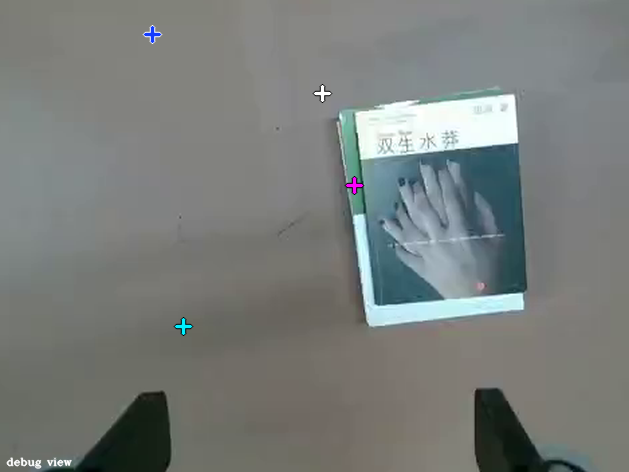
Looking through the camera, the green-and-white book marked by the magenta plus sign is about 56.2 centimetres away.
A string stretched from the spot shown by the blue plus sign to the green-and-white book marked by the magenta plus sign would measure 29.2 centimetres.
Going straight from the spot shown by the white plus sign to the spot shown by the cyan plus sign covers 32.4 centimetres.
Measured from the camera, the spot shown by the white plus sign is 58.9 centimetres away.
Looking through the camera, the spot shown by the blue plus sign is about 59.7 centimetres away.
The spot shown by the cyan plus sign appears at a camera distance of 64.4 centimetres.
